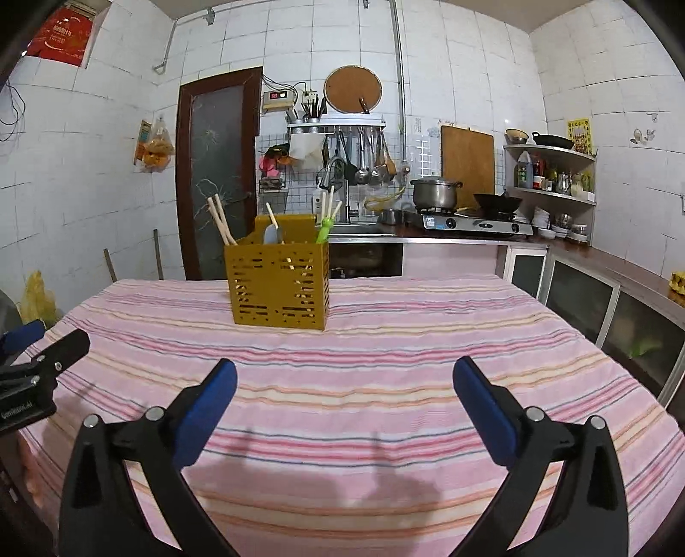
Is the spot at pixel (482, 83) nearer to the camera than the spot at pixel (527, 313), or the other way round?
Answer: the spot at pixel (527, 313)
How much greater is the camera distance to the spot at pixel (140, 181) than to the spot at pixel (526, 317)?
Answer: 98.5 cm
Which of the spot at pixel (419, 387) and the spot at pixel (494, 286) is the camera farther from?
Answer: the spot at pixel (494, 286)
